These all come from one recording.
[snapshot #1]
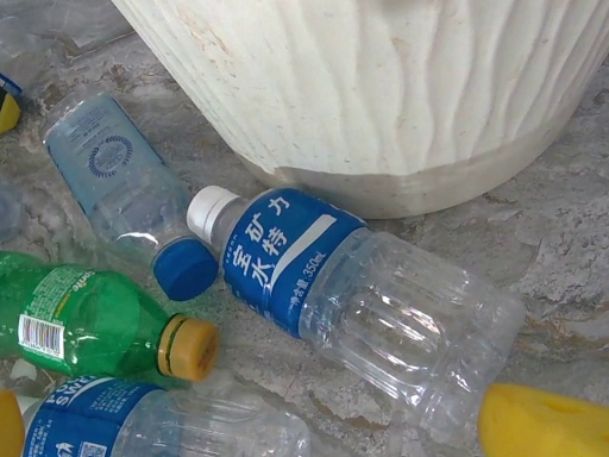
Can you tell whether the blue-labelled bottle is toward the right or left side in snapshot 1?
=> Right
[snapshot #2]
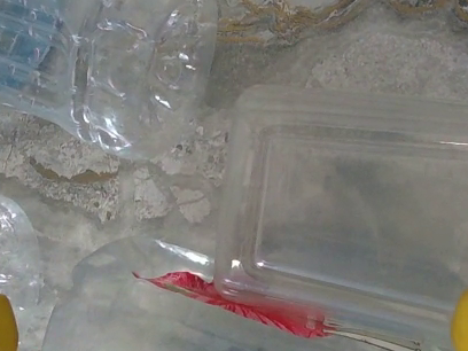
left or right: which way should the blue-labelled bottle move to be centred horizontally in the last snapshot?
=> Right
